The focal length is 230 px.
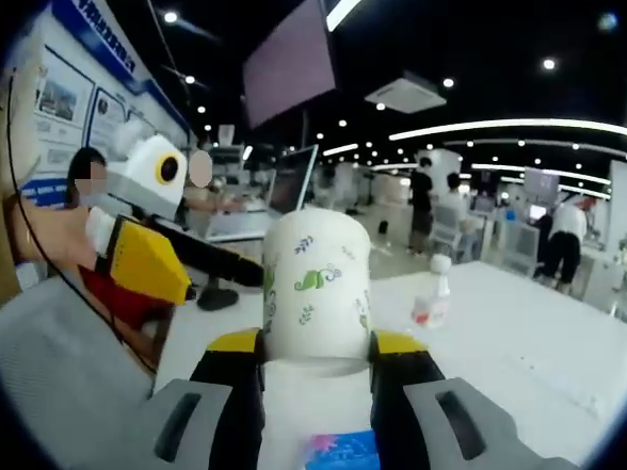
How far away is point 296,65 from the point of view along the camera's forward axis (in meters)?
0.531

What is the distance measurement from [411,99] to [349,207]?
3.042 metres

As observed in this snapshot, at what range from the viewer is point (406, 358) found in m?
0.076

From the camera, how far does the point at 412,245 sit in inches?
136.94

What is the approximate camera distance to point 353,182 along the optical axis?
209.43 inches

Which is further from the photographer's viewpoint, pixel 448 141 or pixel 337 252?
pixel 448 141

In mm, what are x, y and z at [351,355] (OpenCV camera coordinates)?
(16, 50, 84)

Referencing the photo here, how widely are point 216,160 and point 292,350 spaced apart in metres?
5.103

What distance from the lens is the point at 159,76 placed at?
2.035 m

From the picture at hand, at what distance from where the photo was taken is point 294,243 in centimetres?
11.6

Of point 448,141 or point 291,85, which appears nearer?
point 291,85

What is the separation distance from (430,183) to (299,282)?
11.520 ft

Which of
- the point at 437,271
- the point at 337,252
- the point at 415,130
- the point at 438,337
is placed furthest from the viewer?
the point at 415,130

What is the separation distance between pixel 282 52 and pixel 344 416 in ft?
3.012

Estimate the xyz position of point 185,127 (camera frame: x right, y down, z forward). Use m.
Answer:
(-2.724, -2.272, 3.847)

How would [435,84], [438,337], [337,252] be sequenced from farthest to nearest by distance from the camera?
[435,84]
[438,337]
[337,252]

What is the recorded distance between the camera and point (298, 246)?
0.115 metres

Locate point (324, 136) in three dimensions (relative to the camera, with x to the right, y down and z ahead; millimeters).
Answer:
(266, -2368, 5116)

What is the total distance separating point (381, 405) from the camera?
0.206ft

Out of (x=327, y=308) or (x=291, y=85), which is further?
(x=291, y=85)

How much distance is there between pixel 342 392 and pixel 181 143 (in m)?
5.090

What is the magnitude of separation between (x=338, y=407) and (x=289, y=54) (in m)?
0.855

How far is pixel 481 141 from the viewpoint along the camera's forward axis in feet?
12.359
